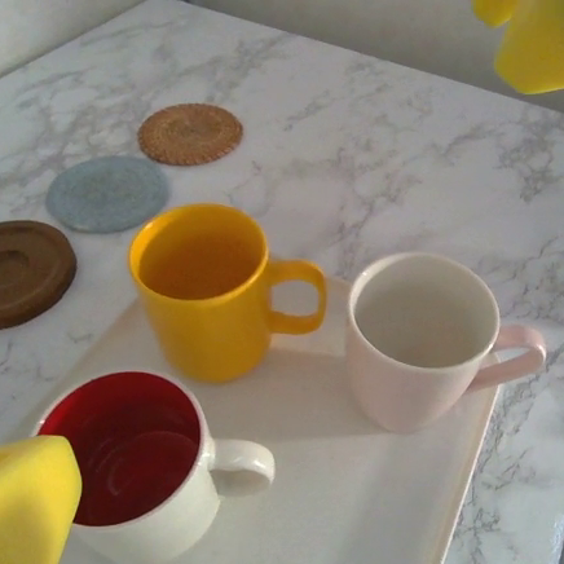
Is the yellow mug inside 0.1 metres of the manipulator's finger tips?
No

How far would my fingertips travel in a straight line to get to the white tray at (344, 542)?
Approx. 0.225 metres

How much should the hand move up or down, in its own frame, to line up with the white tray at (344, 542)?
Down 0.190 metres

